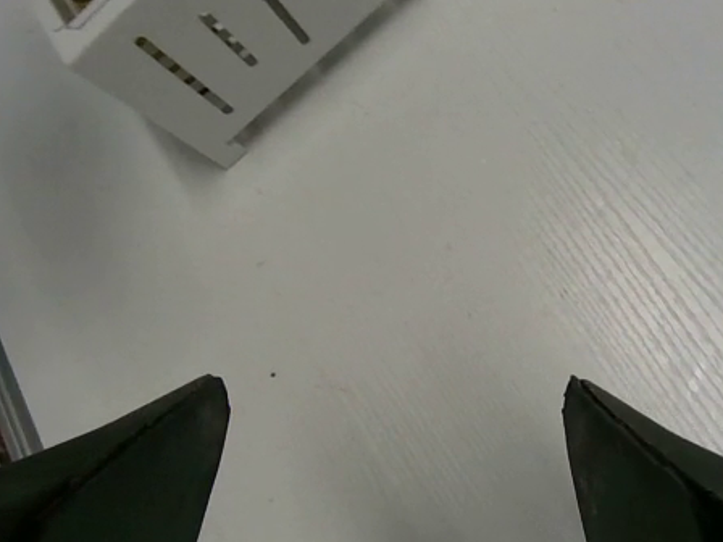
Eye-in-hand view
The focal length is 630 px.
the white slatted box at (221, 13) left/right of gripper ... left
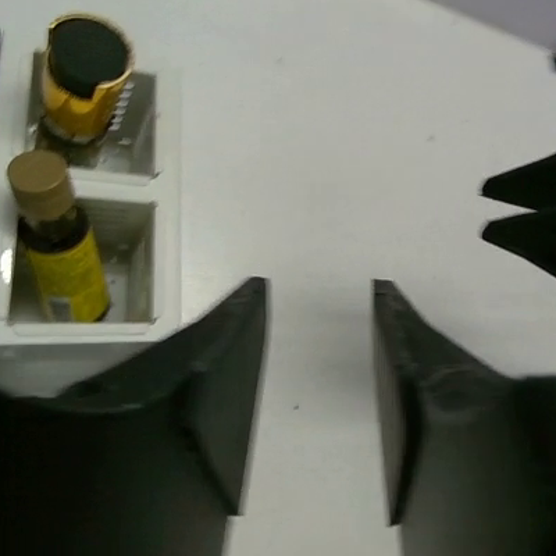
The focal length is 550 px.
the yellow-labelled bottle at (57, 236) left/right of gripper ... left
